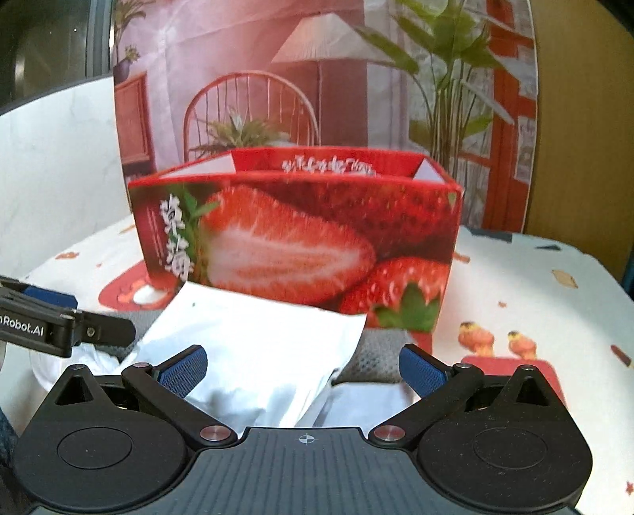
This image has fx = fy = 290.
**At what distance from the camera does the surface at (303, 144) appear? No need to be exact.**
65 cm

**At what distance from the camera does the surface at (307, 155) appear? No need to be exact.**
41 cm

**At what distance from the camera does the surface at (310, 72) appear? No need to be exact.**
56 cm

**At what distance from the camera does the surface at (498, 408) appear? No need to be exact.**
6 cm

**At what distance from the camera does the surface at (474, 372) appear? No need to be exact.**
8 cm

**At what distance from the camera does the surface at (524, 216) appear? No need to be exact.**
53 cm

